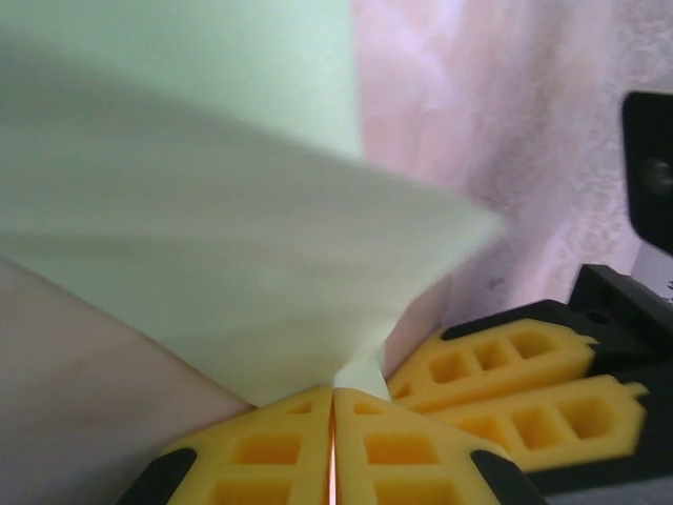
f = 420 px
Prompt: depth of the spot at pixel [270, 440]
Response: About 71 mm

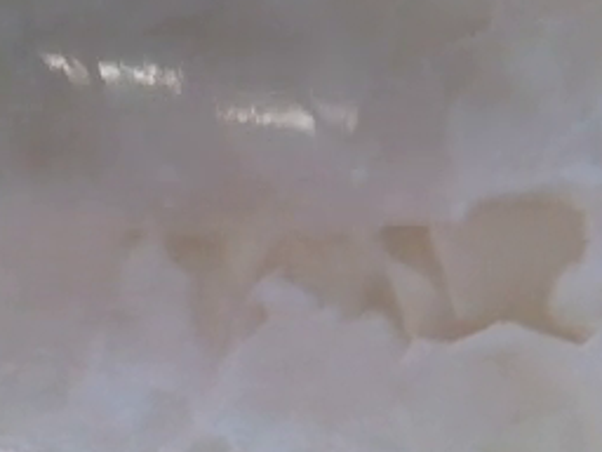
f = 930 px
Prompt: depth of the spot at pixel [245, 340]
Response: About 152 mm

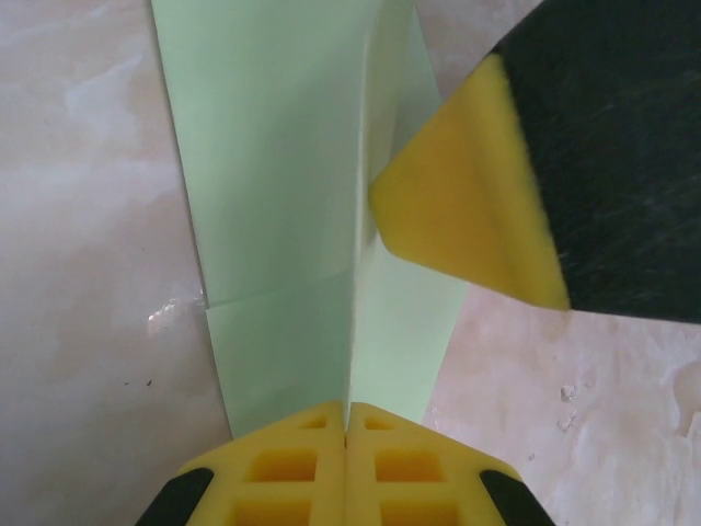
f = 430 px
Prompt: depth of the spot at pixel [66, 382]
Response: About 81 mm

